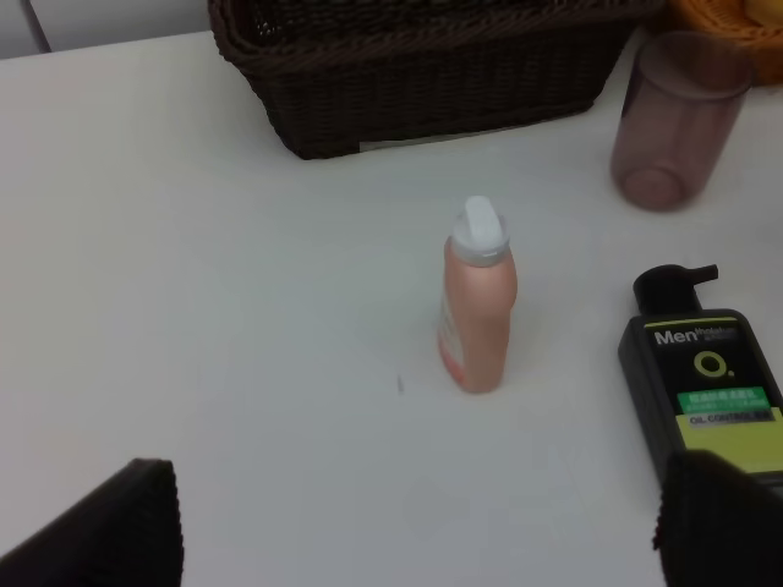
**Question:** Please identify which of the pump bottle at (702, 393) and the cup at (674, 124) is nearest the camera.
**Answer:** the pump bottle

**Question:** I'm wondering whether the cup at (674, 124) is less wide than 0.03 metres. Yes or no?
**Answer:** no

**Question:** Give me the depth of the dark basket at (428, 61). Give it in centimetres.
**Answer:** 47.4 centimetres

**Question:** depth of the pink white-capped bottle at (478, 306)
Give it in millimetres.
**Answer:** 356 millimetres

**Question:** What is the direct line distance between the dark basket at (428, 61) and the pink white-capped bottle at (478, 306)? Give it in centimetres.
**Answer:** 19.6 centimetres

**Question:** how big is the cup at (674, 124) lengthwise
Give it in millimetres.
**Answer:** 111 millimetres

